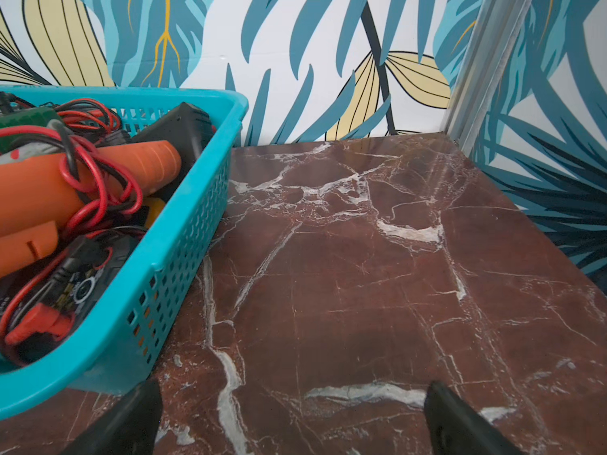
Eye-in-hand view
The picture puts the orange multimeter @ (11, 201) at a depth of 0.119 metres.
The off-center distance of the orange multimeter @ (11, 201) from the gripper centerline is 0.122 metres to the left.
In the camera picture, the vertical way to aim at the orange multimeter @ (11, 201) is up.
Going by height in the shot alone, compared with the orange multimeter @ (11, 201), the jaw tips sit lower.
